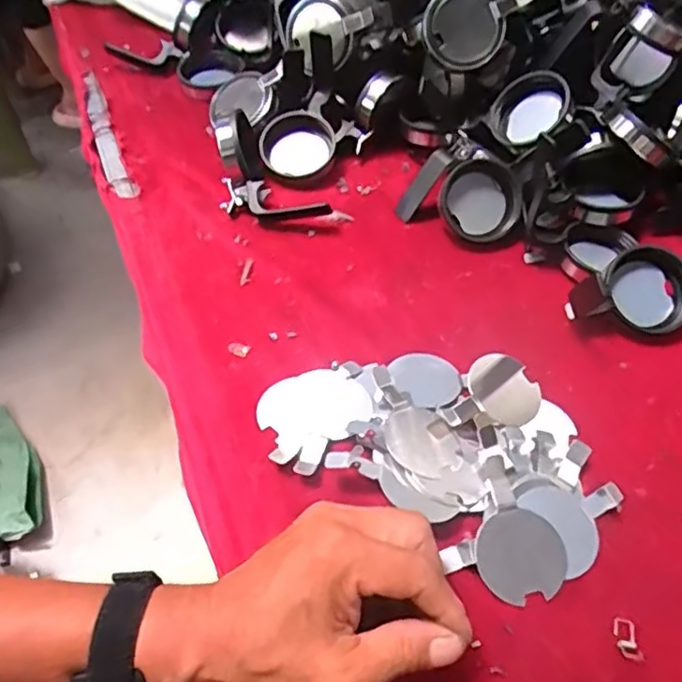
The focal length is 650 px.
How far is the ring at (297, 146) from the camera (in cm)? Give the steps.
Opposite edges: (258, 145), (335, 145)
Physical size ≈ 7.5 cm
Size in pixels = 335 - 258 = 77 px
Depth = focal length * physical size / size in pixels = 650 * 7.5 / 77 = 63.3 cm
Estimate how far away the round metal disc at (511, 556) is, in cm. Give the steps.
Opposite edges: (440, 555), (567, 555)
Physical size ≈ 7.6 cm
Size in pixels = 567 - 440 = 127 px
Depth = focal length * physical size / size in pixels = 650 * 7.6 / 127 = 38.9 cm
